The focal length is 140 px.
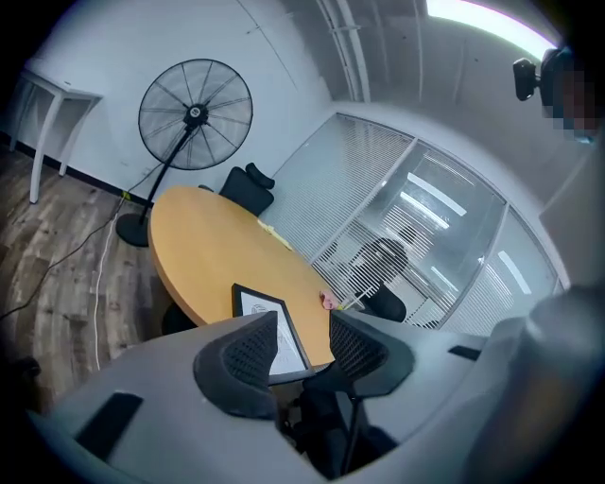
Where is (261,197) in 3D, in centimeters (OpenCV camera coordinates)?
(-43.5, -45.8, 140.3)

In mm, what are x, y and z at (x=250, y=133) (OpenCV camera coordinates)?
(-565, -1160, 1271)

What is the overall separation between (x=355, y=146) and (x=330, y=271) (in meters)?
1.31

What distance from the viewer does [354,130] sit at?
134.7 cm

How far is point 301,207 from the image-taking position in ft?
4.47

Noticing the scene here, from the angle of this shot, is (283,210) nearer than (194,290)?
No

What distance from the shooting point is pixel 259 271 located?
17.35 inches

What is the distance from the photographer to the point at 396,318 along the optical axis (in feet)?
2.47

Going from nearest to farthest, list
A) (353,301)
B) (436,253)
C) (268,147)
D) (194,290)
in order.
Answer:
1. (194,290)
2. (353,301)
3. (436,253)
4. (268,147)

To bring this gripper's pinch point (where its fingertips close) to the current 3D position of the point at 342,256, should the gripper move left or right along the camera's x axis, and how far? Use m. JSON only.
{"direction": "right", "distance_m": 0.310}

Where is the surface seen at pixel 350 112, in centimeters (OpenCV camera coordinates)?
(60.0, -166.9, 141.4)

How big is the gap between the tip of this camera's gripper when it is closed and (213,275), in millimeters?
260

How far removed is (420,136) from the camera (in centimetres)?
100.4

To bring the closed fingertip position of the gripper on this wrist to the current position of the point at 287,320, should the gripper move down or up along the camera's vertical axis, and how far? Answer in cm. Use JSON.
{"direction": "down", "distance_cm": 14.1}

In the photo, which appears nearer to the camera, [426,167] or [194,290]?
[194,290]

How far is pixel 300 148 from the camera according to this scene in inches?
62.01

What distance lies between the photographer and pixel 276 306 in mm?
337

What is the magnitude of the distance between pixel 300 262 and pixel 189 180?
4.596 feet

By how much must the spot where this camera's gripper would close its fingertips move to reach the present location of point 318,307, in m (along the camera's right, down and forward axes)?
(0.050, 0.214, 0.433)

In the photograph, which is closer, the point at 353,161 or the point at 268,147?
the point at 353,161

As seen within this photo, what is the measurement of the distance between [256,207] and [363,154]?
120.7 cm

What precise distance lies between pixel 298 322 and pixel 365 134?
71.25 inches

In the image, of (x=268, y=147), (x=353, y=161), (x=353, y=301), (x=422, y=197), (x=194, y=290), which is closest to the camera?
(x=194, y=290)

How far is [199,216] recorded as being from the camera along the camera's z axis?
411 mm

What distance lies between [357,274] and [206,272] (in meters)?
1.03

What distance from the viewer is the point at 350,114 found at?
1.40 metres

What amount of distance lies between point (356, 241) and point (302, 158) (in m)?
1.13
